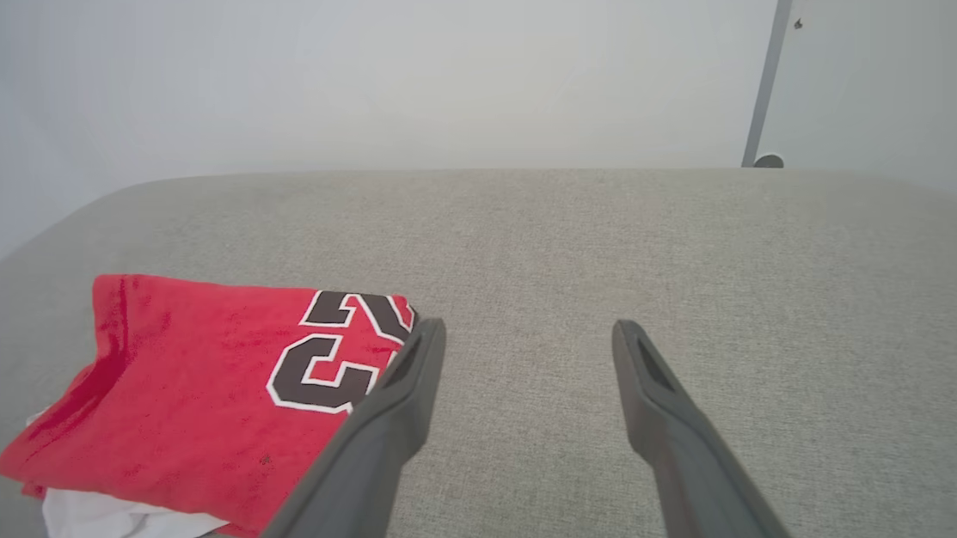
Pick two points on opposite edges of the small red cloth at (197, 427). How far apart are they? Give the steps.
Actual size ≈ 12.6 cm
Endpoints: (181, 511), (226, 286)
Apparent size = √((226 − 181)² + (511 − 286)²) = 229 px
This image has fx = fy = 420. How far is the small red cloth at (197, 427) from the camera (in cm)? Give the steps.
Depth = focal length × actual size ÷ apparent size = 420 × 12.6 ÷ 229 = 23.1 cm
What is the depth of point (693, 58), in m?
0.541
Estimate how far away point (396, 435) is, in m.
0.078
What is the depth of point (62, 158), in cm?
88.1
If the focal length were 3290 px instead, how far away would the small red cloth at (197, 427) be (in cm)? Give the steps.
Depth = focal length × actual size ÷ apparent size = 3290 × 12.6 ÷ 229 = 181.0 cm
